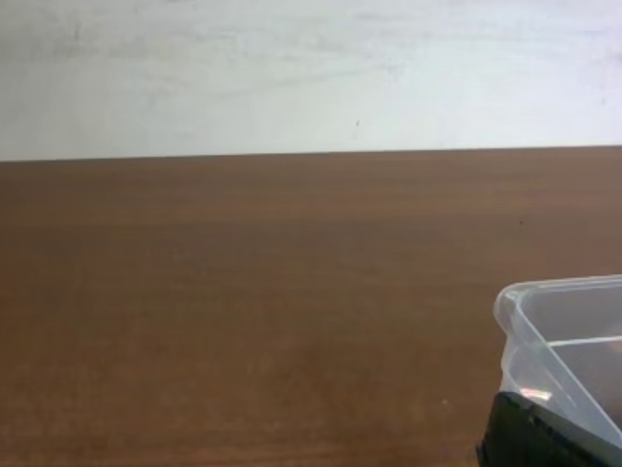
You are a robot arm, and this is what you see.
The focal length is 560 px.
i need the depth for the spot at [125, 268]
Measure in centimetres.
41.7
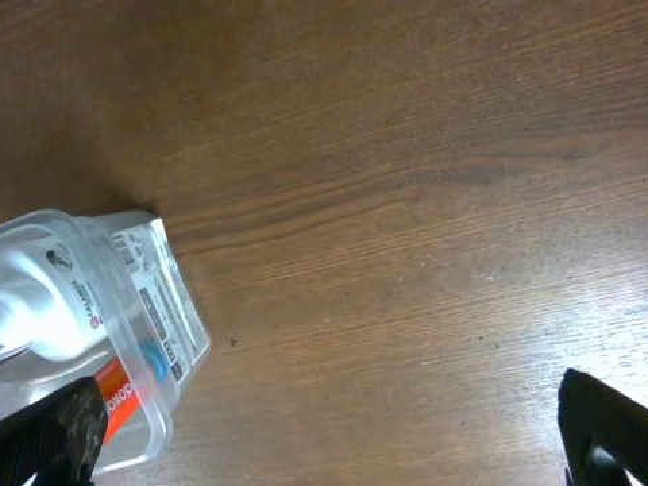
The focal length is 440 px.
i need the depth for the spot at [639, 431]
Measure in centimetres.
7.0
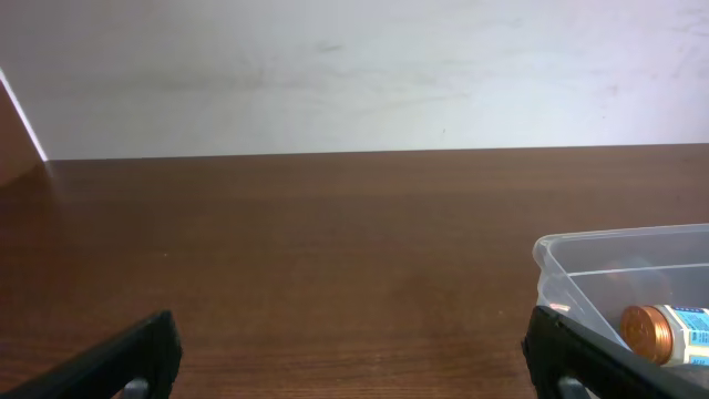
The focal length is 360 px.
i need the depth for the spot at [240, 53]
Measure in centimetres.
53.8
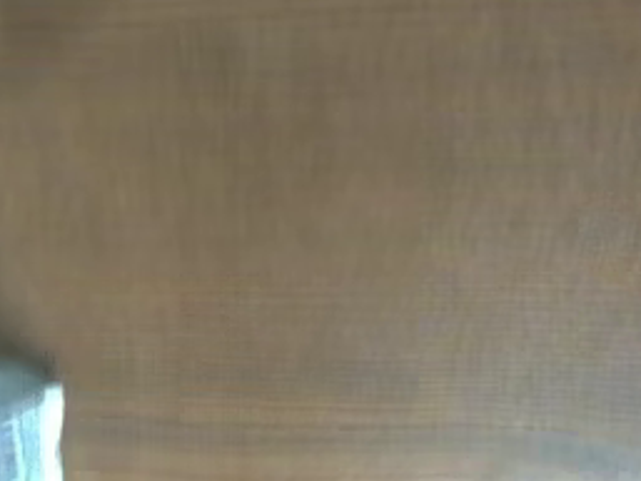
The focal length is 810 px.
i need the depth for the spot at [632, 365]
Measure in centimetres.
30.5
